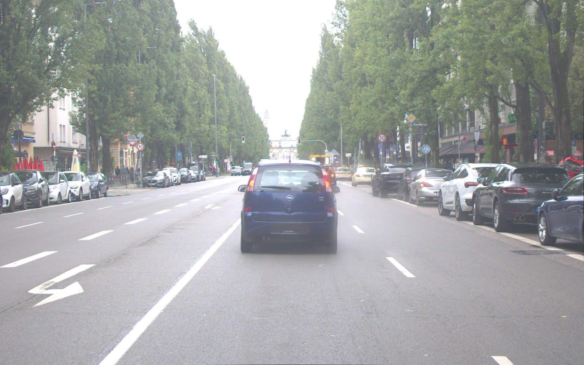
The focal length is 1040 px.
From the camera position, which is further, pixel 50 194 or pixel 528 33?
pixel 50 194

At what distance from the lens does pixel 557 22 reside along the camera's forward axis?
38.8 metres

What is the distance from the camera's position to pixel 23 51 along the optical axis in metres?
58.0

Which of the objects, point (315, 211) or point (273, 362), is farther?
point (315, 211)

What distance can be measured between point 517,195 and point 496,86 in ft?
81.5

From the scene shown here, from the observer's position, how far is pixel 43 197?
143 feet

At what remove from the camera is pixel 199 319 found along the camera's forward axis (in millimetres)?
10188

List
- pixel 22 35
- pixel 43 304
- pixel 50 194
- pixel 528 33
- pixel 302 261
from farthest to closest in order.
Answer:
1. pixel 22 35
2. pixel 50 194
3. pixel 528 33
4. pixel 302 261
5. pixel 43 304

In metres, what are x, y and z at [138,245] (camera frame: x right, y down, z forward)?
(-2.85, 1.24, 19.58)

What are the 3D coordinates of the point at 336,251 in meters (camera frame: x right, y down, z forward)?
(0.77, 1.19, 17.27)

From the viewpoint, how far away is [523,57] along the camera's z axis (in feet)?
128

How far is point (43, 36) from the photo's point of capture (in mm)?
58971

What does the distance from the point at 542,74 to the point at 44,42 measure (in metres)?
28.3

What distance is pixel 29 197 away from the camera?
41.1 m

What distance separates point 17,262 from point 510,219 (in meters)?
11.5

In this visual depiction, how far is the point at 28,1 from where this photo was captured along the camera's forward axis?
5652cm

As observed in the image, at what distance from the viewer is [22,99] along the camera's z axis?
191 feet

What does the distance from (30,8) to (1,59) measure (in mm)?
3591

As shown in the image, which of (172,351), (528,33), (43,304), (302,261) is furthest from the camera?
(528,33)

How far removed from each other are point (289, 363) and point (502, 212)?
55.6ft

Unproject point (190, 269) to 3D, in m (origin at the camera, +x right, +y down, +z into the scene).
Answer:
(-1.45, 1.31, 15.16)

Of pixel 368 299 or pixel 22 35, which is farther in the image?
pixel 22 35

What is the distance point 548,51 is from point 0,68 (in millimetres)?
26670
